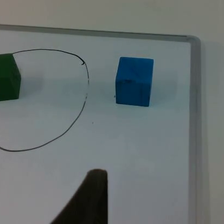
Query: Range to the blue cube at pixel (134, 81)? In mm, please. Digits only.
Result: 442
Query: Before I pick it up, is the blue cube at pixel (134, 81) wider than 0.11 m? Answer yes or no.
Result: no
